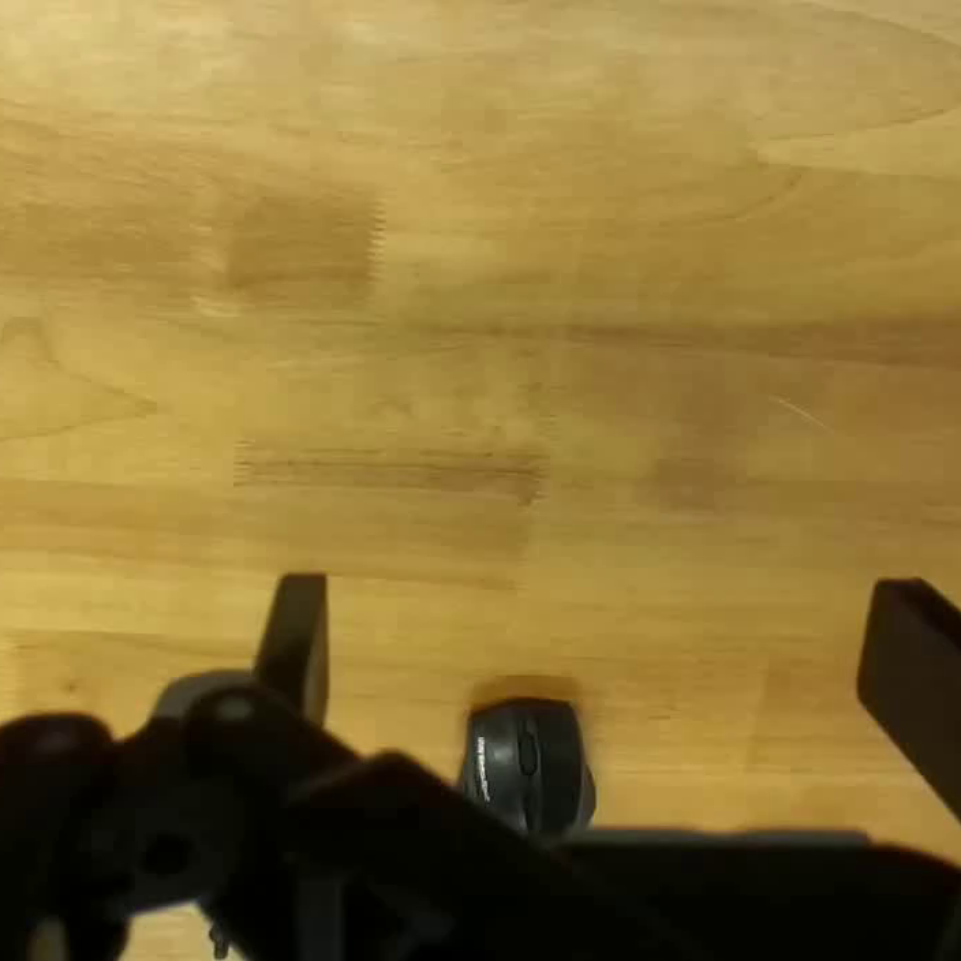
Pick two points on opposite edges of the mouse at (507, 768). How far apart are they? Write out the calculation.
Actual span ≈ 6.1 cm
Endpoints: (462, 768), (589, 768)
Span in the image = 589 - 462 = 127 px
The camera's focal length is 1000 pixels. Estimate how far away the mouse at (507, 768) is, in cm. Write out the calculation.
Distance from the camera = focal length * actual span / span in the image = 1000 * 6.1 / 127 = 48.0 cm
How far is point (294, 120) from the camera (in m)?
0.372
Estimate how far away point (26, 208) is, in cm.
38.0
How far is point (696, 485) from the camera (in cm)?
44.8
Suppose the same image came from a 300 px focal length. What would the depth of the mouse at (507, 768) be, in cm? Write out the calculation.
Distance from the camera = focal length * actual span / span in the image = 300 * 6.1 / 127 = 14.4 cm
